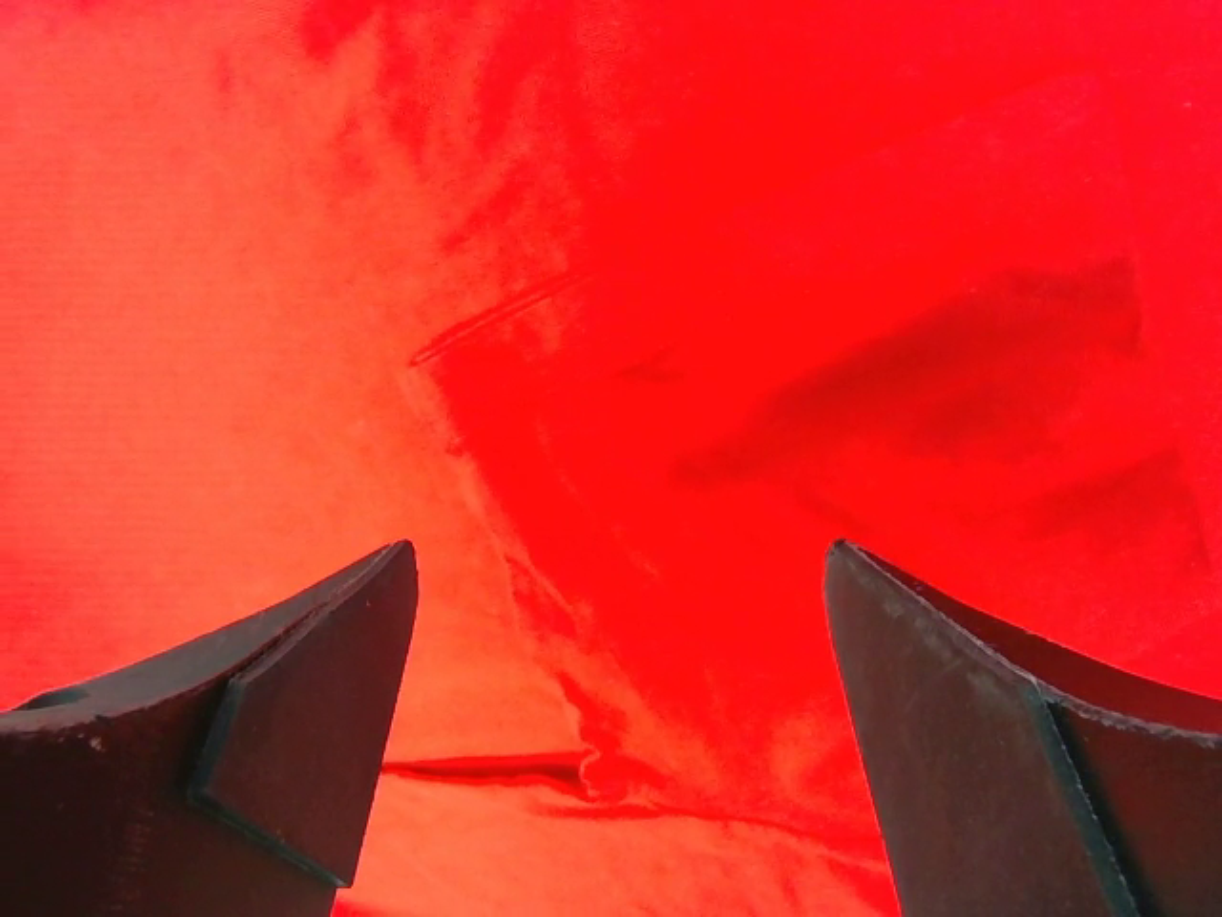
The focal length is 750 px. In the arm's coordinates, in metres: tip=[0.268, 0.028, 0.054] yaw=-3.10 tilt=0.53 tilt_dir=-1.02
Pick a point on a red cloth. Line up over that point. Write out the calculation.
Red cloth: pixel (770, 281)
Going straight down, the gripper lands at: (668, 474)
Error right in the picture ≈ 0.021 m
Error up in the picture ≈ 0.048 m
Picture right, in the arm's axes = (cos(yaw), sin(yaw)) = (cos(-3.10), sin(-3.10)) = (-0.999, -0.042)
Picture up, in the arm's axes = (-sin(yaw), cos(yaw)) = (0.042, -0.999)
Move = error right * picture right + error up * picture up = 0.021 * (-0.999, -0.042) + 0.048 * (0.042, -0.999) = (-0.019, -0.049) m
Goal = tip + move = (0.268, 0.028) + (-0.019, -0.049) = (0.249, -0.021) m
Length of the move = sqrt((-0.019)^2 + (-0.049)^2) = 0.053 m
Lined up before moving (within 0.02 m)? 0.053 >= 0.02, so no
